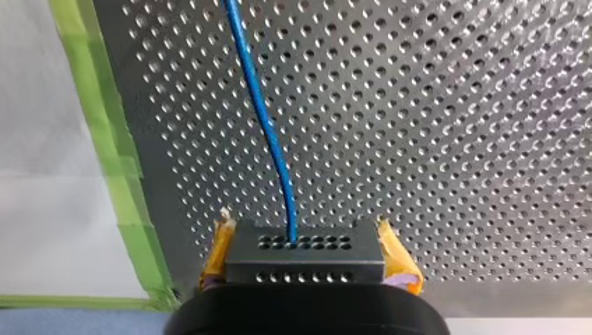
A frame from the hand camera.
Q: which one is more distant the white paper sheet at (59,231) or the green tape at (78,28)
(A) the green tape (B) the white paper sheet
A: (B) the white paper sheet
